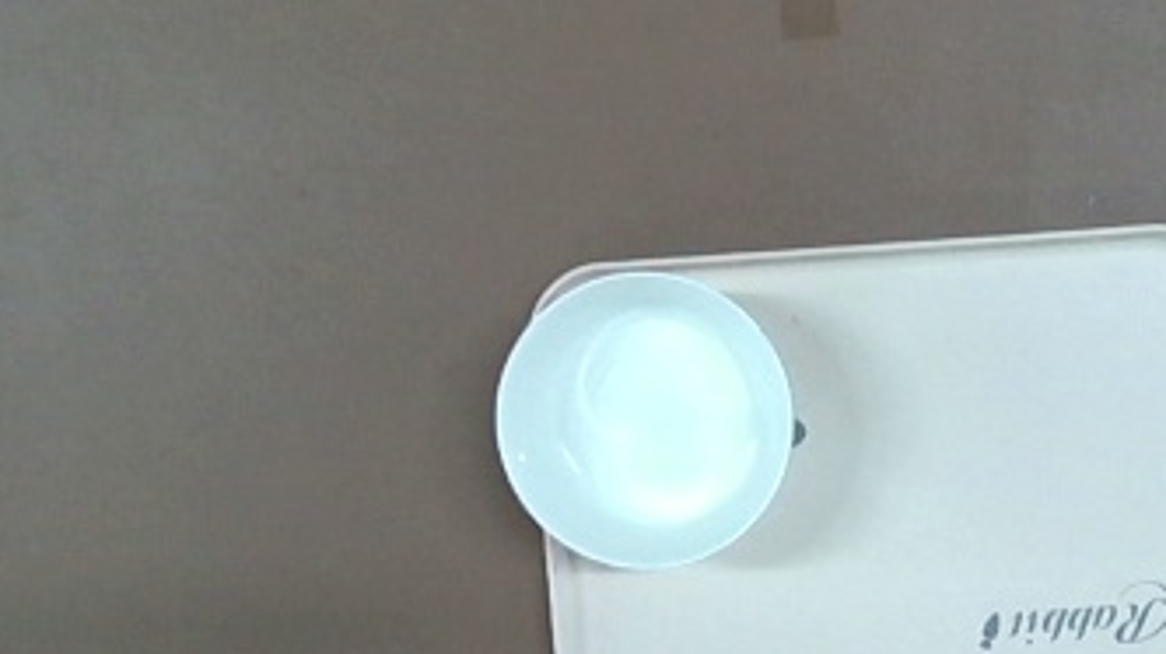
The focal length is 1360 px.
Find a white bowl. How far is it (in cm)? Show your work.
Pixel: (646, 421)
Edges: (498, 421), (793, 421)
Span in pixels = 793 - 498 = 295 px
Actual span ≈ 11.9 cm
Depth = focal length · actual span / span in pixels = 1360 · 11.9 / 295 = 54.9 cm
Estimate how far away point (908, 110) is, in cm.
58.4
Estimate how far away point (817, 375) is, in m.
0.595
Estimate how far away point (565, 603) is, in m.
0.605
